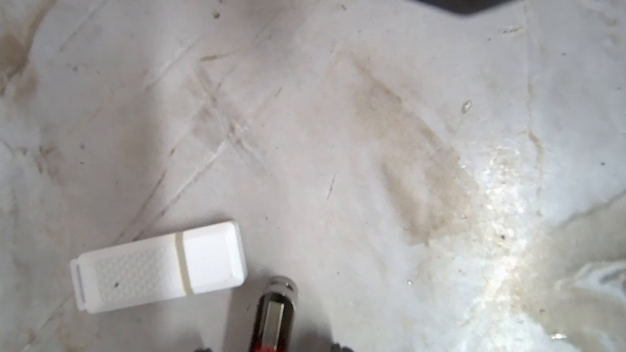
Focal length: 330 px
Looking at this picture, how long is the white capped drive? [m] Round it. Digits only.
0.05

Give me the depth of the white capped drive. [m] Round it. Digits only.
0.10

